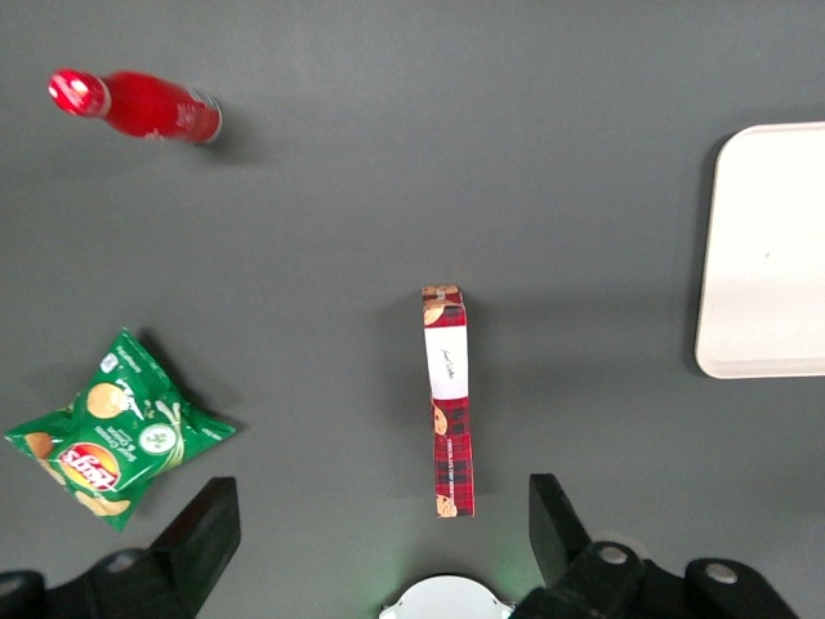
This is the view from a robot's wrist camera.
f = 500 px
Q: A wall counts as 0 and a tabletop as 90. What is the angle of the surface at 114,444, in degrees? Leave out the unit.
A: 79
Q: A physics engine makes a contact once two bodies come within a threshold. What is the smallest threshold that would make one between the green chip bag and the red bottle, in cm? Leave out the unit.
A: 22.1
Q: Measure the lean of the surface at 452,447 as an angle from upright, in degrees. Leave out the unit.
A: 86
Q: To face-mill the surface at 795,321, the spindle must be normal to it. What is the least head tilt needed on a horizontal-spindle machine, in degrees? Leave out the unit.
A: 90
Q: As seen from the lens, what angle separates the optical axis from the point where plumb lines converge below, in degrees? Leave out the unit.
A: 17
